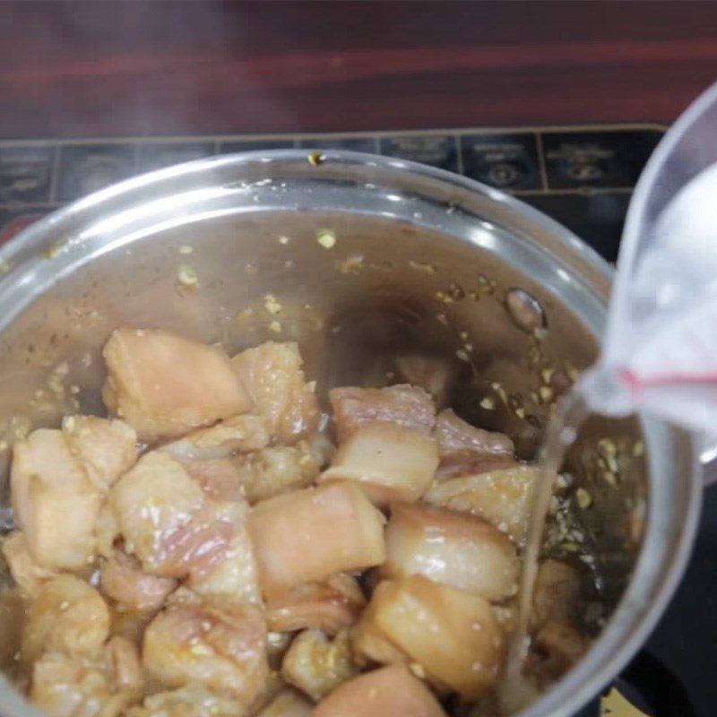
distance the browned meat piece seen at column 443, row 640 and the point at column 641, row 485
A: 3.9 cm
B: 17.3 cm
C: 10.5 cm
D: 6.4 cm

D

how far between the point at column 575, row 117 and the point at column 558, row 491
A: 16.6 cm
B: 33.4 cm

A

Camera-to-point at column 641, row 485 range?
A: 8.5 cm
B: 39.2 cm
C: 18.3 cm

B

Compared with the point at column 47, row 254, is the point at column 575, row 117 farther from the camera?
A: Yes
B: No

A

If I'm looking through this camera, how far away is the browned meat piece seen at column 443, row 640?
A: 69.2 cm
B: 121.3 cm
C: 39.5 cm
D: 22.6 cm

C

